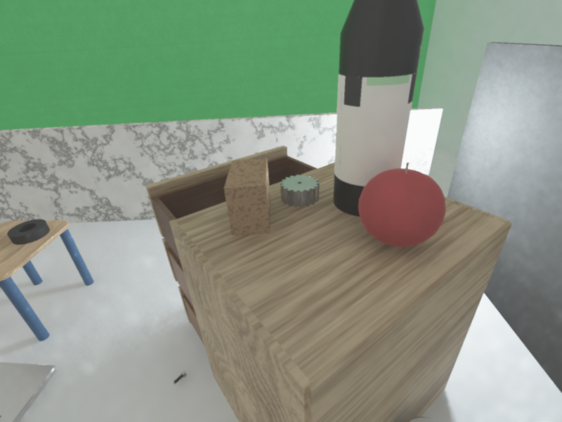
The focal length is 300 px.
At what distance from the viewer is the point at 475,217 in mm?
339

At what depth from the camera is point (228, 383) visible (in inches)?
16.45

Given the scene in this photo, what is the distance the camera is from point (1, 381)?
0.526m

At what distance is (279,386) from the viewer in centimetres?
22.7

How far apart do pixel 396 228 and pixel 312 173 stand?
22.0cm

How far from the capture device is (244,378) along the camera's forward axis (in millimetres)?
320

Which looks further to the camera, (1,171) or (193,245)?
(1,171)

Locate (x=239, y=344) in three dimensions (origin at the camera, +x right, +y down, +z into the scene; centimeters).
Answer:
(-4.0, 12.7, 28.7)

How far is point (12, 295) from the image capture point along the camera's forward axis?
1.788 feet

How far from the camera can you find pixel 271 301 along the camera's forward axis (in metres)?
0.248

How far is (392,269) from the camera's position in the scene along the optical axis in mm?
273

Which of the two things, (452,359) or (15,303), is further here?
(15,303)

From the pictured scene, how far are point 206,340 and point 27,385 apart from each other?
1.135 ft

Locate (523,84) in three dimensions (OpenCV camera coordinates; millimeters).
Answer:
(520, -272, 647)

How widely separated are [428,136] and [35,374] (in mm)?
1039

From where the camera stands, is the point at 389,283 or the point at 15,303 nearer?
the point at 389,283

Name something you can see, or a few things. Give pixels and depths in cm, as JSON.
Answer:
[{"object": "box", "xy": [248, 197], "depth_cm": 30.8}, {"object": "gear", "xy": [299, 190], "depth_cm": 36.9}]

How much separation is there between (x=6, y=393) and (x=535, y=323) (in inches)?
39.96
